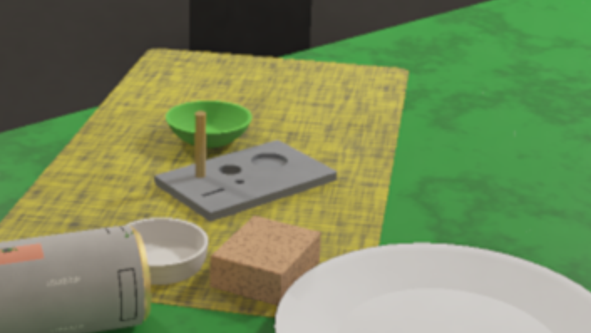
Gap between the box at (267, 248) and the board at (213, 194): 5.0 centimeters
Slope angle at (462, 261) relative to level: 21°
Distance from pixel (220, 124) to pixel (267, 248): 27.7 centimeters
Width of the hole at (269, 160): 3.3 centimeters
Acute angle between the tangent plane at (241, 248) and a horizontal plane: 0°
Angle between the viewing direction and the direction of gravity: 65°
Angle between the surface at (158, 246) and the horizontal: 2°
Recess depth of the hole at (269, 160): 0.5 centimeters
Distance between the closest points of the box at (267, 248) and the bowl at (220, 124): 16.4 centimeters
